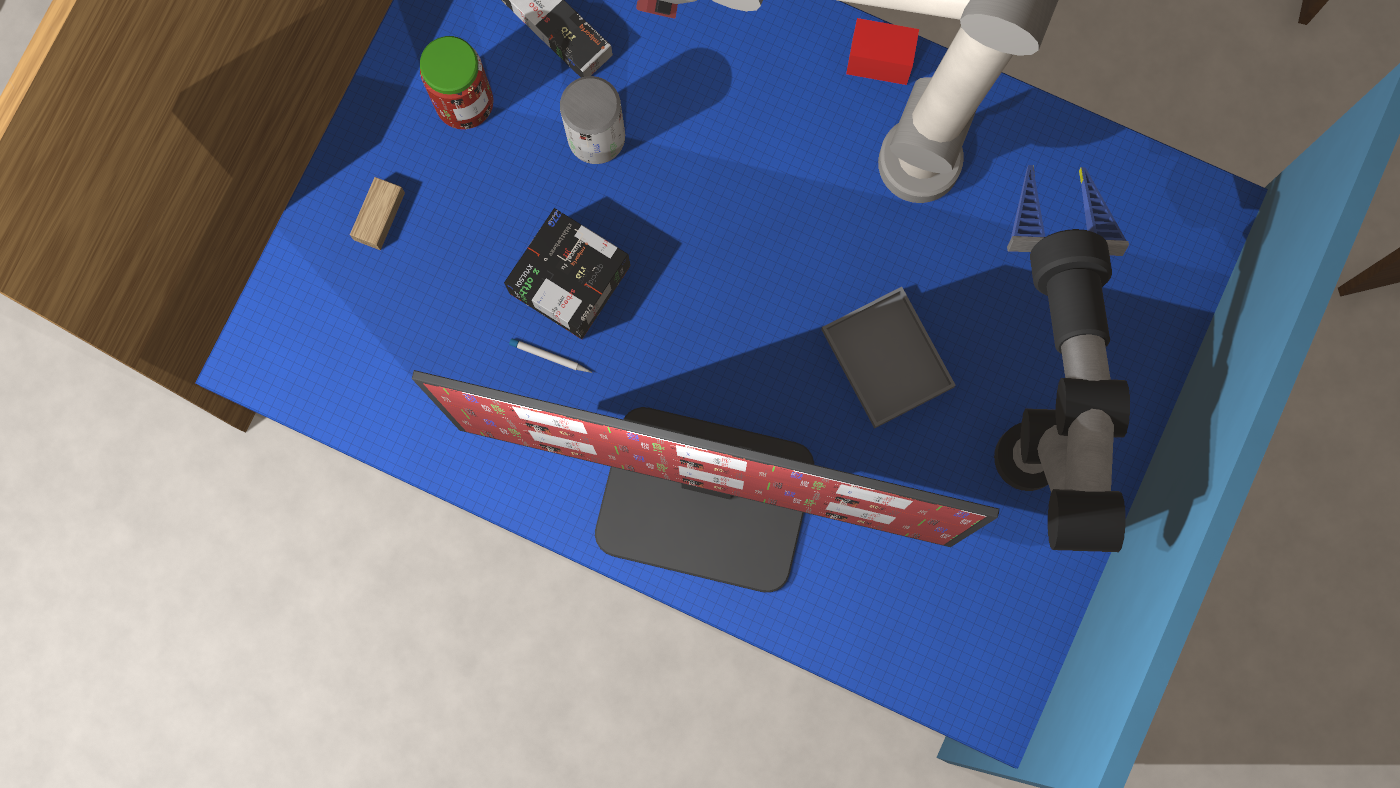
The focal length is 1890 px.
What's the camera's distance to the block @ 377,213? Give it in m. Seen from the camera, the block @ 377,213 lies at a depth of 2.12 m.
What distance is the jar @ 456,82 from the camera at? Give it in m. The z-distance from the camera to the jar @ 456,82 is 2.03 m.
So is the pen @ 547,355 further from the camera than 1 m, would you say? yes
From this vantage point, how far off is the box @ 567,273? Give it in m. The image puts the box @ 567,273 at a depth of 2.07 m.
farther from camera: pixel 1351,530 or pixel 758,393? In this photo, of pixel 1351,530 and pixel 758,393, the more distant one is pixel 1351,530.
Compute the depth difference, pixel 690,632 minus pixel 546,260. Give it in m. Behind pixel 546,260, at a greater camera distance, sits pixel 690,632, by 0.70 m.
